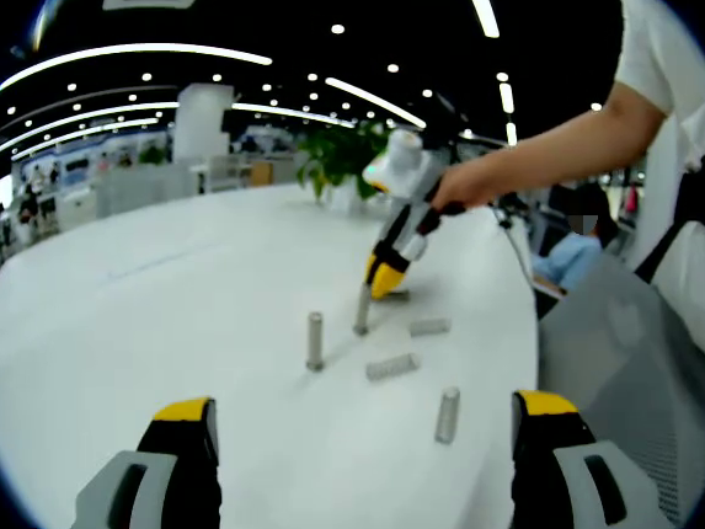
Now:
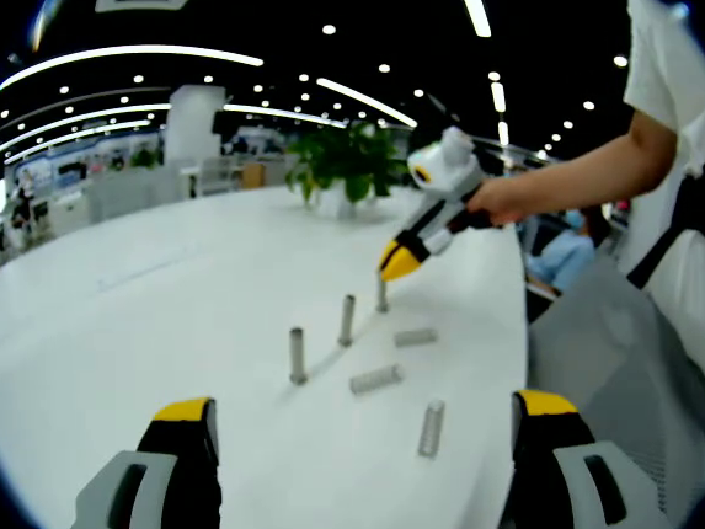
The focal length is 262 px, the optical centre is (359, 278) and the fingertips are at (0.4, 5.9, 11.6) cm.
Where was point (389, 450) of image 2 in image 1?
[403, 438]
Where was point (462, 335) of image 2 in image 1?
[475, 325]
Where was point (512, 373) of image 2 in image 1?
[525, 362]
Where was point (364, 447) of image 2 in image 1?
[381, 433]
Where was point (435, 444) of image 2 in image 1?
[452, 431]
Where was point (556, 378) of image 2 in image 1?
[564, 374]
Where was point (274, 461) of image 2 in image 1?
[288, 450]
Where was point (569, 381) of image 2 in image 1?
[577, 376]
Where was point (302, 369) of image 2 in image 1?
[319, 356]
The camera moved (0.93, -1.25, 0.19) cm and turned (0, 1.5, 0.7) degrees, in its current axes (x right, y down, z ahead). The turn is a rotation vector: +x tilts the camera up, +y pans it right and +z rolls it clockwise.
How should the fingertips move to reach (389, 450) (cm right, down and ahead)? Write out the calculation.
In image 1: (403, 438)
Lens distortion: too large to triangulate
Estimated depth ~ 16.9 cm
Right of the camera ~ 2.3 cm
Down from the camera ~ 13.3 cm
From the fingertips = (right, down, depth) - fingertips = (2.3, 13.3, 16.9) - (0.4, 5.9, 11.6) = (1.9, 7.4, 5.3) cm
Would the fingertips close on that exact spot? no
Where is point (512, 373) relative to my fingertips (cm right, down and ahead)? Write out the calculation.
In image 1: (525, 362)
Lens distortion: too large to triangulate
Estimated depth ~ 25.5 cm
Right of the camera ~ 17.9 cm
Down from the camera ~ 11.1 cm
From the fingertips = (right, down, depth) - fingertips = (17.9, 11.1, 25.5) - (0.4, 5.9, 11.6) = (17.5, 5.2, 13.9) cm
Would the fingertips close on that exact spot? no
